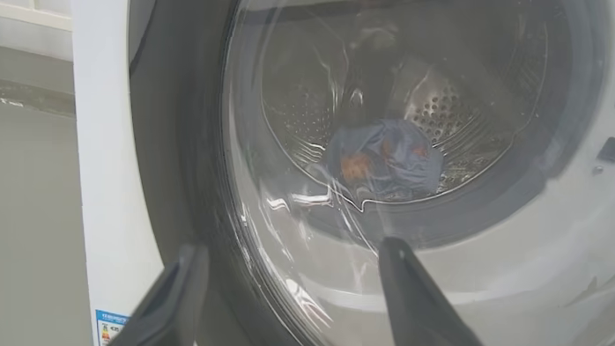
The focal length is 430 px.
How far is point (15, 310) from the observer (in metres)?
0.597

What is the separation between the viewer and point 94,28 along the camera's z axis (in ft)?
1.089

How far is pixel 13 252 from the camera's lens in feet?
2.249

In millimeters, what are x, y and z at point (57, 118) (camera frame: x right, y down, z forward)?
(-605, -132, 1023)

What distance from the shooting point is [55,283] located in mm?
650

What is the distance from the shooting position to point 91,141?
38.0 cm

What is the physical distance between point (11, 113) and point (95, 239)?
772 mm

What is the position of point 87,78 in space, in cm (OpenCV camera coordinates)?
(-18.3, -7.9, 35.2)

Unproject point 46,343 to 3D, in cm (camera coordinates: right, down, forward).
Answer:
(-35.1, 23.1, 56.3)

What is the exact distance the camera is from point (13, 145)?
2.946 feet

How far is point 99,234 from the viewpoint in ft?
1.415

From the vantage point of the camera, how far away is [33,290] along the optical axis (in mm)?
634

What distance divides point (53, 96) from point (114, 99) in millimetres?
759

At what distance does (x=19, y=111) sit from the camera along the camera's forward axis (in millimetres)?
1010
